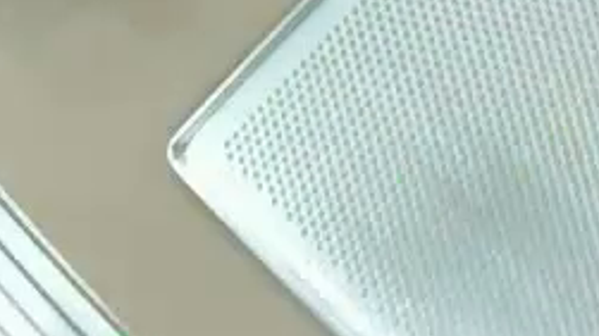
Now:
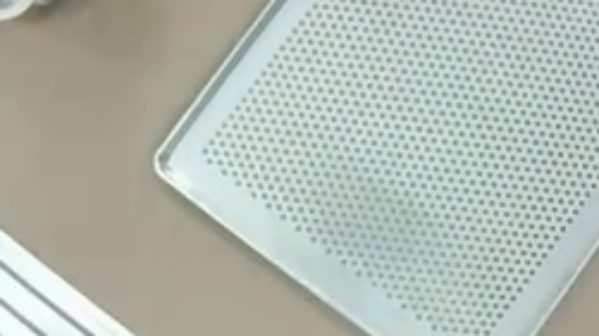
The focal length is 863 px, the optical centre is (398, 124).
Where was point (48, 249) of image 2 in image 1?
[48, 226]
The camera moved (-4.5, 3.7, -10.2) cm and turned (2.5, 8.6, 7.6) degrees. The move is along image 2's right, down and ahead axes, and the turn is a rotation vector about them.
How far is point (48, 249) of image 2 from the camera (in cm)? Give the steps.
In image 1: (48, 226)
Lens distortion: too large to triangulate
Estimated depth ≈ 62.7 cm
